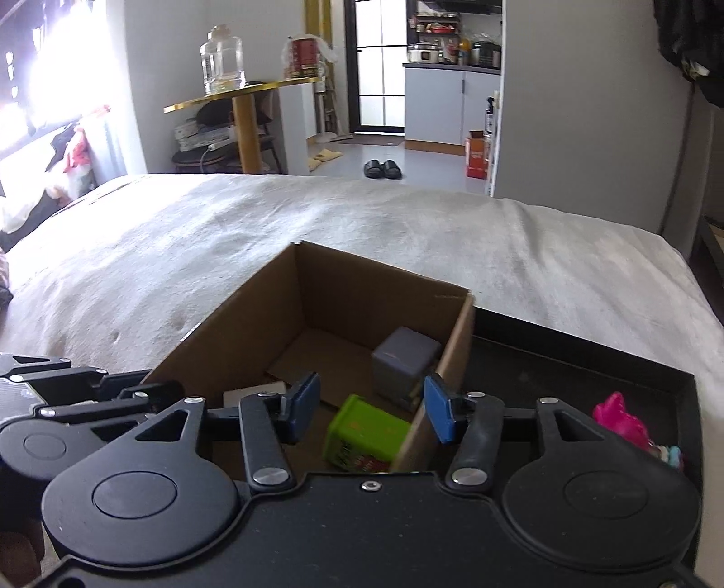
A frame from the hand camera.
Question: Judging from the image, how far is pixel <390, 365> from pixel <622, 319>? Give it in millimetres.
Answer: roughly 301 millimetres

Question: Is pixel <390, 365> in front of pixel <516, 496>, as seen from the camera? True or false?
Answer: false

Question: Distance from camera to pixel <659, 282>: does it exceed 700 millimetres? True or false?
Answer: false

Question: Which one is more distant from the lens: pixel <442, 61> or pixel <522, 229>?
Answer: pixel <442, 61>

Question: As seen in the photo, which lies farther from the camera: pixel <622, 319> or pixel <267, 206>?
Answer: pixel <267, 206>

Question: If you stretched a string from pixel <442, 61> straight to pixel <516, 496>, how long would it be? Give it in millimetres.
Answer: roughly 2722 millimetres

